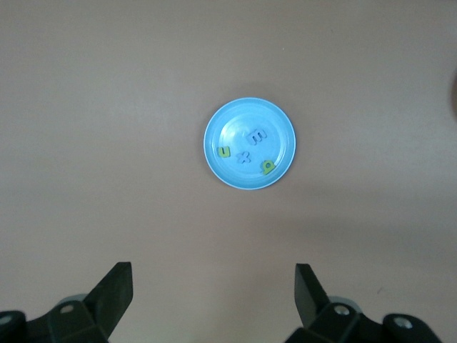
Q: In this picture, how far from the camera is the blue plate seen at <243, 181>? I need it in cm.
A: 62.2 centimeters.
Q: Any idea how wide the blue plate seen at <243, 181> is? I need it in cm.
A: 20.1 centimeters.
